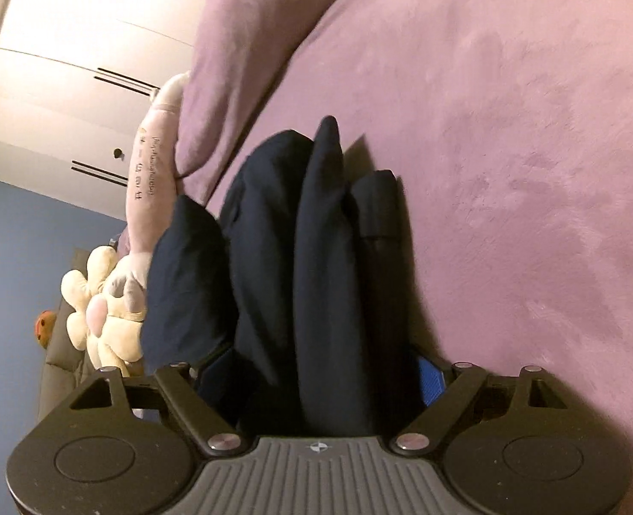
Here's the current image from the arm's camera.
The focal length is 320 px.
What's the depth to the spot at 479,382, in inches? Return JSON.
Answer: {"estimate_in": 3.0}
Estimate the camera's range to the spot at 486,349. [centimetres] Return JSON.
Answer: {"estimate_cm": 11.4}
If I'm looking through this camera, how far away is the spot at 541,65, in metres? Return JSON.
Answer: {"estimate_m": 0.111}
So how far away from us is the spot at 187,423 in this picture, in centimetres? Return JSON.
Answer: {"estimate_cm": 6.0}
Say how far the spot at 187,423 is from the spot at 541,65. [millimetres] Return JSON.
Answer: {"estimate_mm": 205}
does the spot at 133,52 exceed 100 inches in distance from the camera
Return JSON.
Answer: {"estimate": false}
